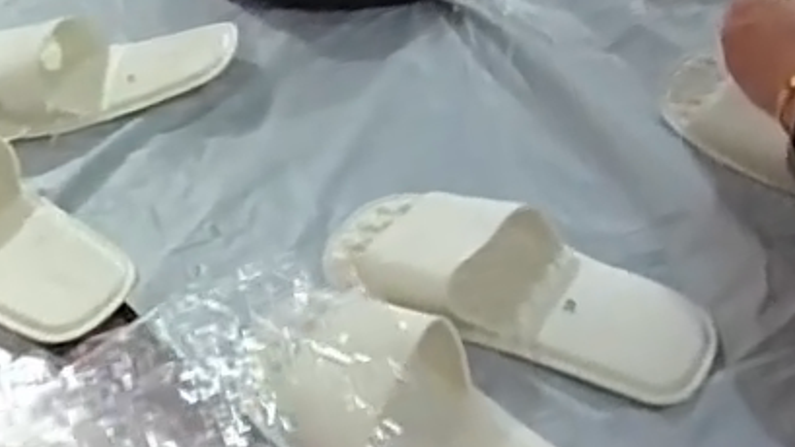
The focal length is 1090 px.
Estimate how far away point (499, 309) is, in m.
0.66
